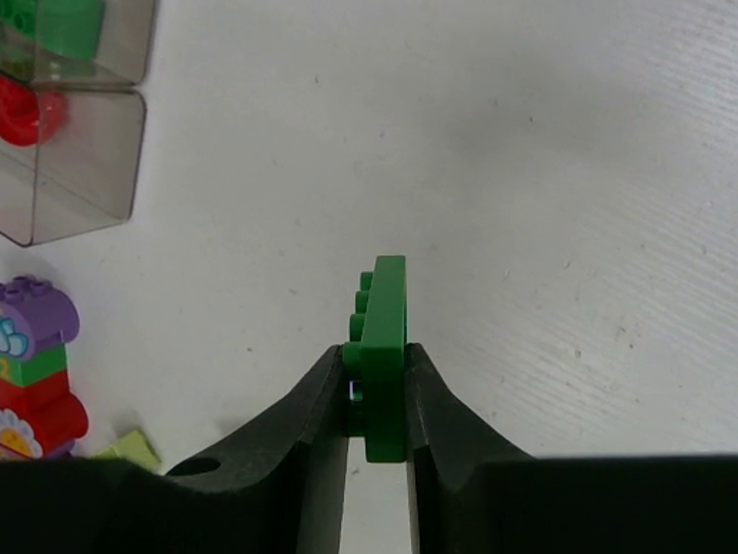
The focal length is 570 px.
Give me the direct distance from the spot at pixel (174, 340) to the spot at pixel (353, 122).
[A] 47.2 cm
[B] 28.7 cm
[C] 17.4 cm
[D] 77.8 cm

[C] 17.4 cm

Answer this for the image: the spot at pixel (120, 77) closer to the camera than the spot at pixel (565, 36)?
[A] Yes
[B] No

[B] No

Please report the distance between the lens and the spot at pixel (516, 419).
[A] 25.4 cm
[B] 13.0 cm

[A] 25.4 cm

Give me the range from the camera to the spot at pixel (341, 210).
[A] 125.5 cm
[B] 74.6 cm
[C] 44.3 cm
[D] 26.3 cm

[D] 26.3 cm

